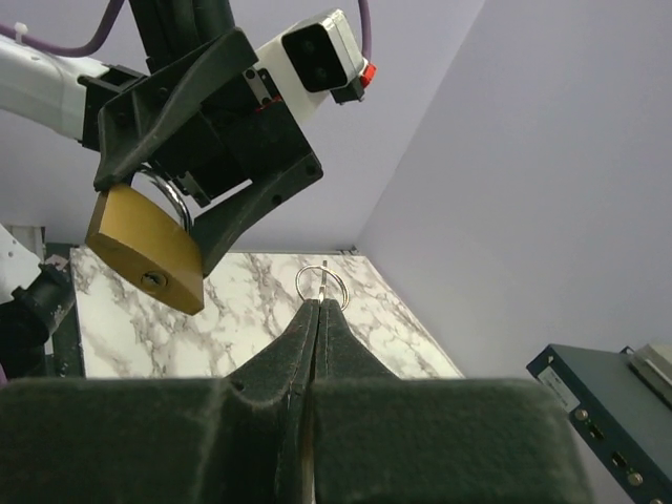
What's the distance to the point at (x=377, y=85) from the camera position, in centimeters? The camera is 86.8 cm from the point at (x=377, y=85).
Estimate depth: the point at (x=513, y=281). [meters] That's 0.833 m.
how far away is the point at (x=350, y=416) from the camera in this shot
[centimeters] About 3.2 cm from the camera.
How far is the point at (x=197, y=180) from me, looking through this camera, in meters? The point at (x=197, y=180) sits about 0.299 m away.
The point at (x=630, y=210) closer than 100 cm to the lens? Yes.
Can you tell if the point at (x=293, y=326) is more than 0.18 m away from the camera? No.
